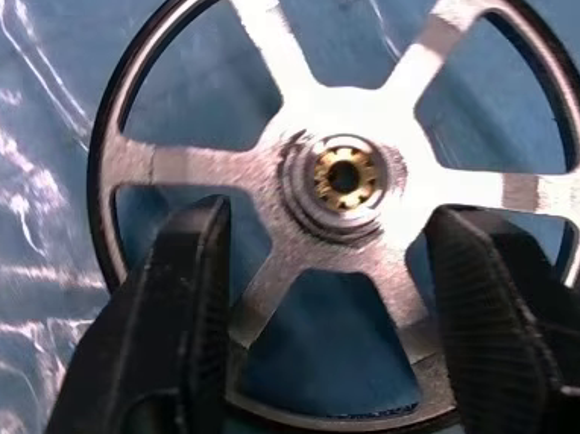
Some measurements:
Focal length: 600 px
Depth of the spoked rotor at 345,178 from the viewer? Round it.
approximately 0.09 meters
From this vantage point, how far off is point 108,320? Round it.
approximately 0.07 meters
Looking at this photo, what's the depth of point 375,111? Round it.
approximately 0.09 meters
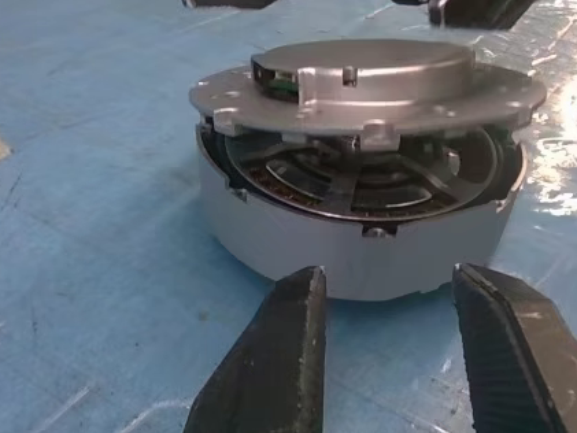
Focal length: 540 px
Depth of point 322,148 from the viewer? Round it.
approximately 0.14 meters
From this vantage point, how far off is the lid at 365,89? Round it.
approximately 0.12 meters
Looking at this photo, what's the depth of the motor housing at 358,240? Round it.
approximately 0.12 meters
